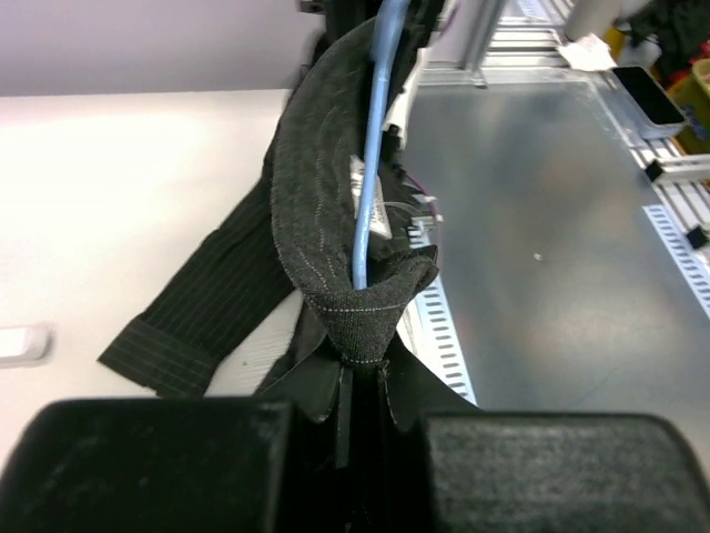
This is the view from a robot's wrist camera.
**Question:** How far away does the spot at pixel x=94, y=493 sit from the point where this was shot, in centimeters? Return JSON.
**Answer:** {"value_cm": 3.1}

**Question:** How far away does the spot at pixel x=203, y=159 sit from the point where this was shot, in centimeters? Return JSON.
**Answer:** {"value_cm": 59.8}

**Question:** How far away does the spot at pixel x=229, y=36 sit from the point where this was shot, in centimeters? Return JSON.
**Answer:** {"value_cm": 63.9}

